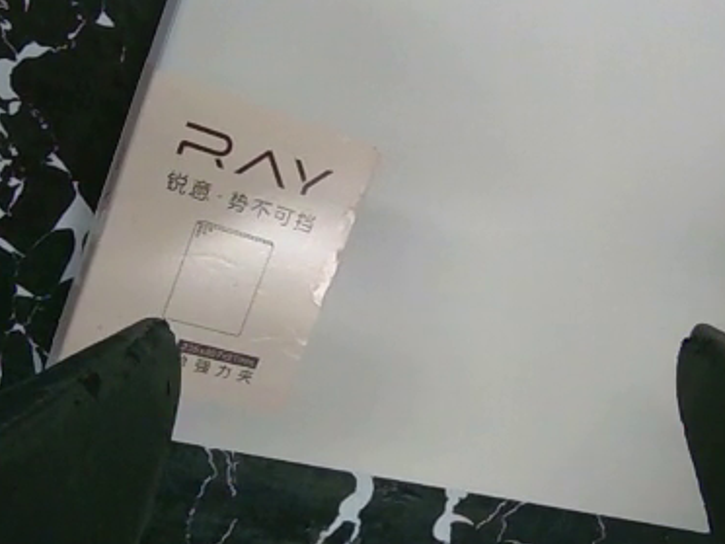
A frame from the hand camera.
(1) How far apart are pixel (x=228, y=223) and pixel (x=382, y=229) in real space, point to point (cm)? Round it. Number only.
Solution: 5
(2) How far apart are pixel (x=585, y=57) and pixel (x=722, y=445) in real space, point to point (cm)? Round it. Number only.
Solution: 14
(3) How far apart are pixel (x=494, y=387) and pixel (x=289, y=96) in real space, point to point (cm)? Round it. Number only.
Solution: 11
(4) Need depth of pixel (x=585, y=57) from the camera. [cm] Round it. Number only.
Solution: 23
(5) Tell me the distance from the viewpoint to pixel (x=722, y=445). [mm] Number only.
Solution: 123
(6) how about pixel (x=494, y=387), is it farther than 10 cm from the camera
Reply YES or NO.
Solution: YES.
